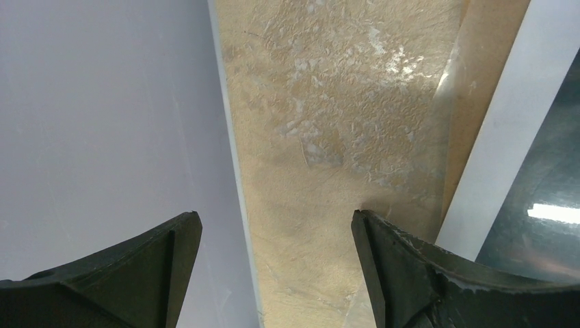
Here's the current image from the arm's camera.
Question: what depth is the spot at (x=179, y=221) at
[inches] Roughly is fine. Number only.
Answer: 5

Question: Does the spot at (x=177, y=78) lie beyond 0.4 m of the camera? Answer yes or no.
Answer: no

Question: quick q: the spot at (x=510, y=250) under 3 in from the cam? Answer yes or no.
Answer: no

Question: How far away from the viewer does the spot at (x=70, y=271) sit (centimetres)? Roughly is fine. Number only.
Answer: 7

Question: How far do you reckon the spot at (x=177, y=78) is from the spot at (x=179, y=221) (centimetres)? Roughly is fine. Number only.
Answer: 10

